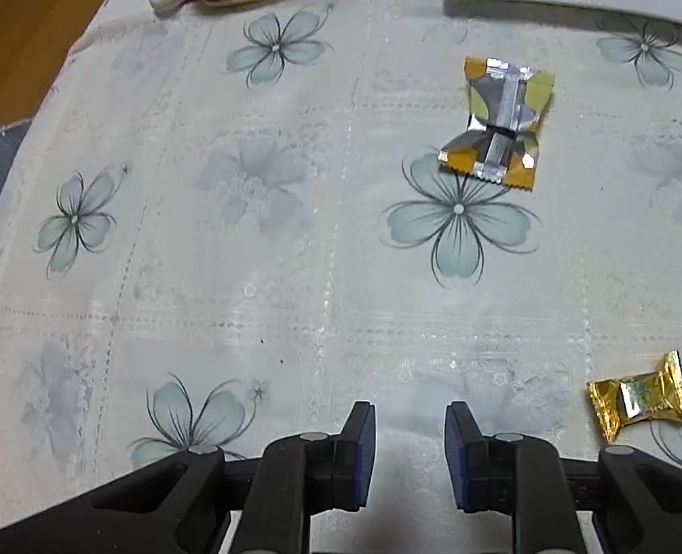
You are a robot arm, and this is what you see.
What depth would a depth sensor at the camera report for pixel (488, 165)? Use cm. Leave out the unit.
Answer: 25.6
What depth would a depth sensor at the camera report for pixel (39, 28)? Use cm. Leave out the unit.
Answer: 104.3
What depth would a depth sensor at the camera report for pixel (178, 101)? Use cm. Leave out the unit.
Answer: 33.0
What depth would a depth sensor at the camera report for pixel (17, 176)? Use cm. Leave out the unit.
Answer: 35.1
